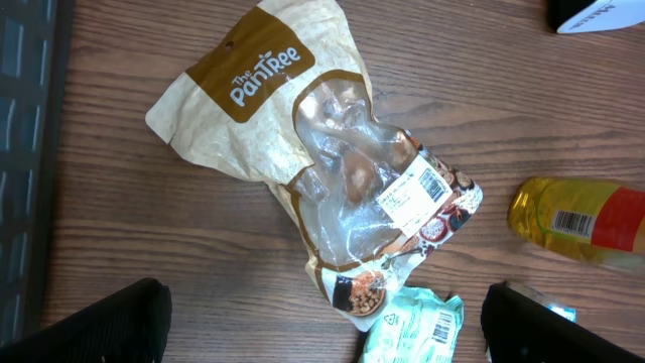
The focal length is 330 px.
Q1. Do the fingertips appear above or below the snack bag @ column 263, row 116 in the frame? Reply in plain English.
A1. In the frame, the fingertips are below the snack bag @ column 263, row 116.

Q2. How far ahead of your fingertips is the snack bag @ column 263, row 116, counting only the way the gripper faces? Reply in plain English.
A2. Still 126 millimeters.

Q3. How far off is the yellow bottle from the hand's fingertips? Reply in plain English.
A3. Around 225 millimeters to the yellow bottle.

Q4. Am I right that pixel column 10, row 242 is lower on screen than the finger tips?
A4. No.

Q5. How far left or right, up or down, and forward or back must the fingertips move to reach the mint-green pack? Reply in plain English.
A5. 75 millimeters to the right, 145 millimeters down and 112 millimeters forward to get there.

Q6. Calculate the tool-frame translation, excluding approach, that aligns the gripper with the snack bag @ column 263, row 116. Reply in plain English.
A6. About 36 millimeters to the left and 20 millimeters up.

